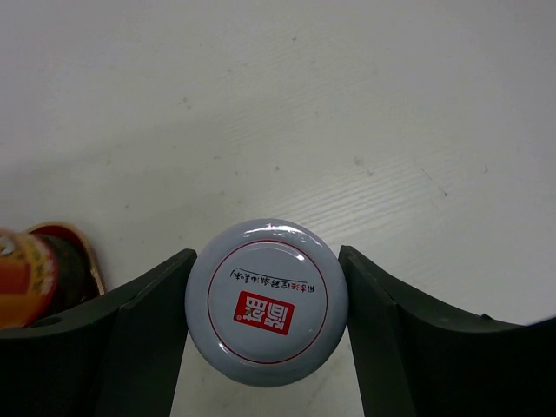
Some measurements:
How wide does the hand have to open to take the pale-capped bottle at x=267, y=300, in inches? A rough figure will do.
2 inches
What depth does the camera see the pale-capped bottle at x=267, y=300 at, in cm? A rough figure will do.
12 centimetres
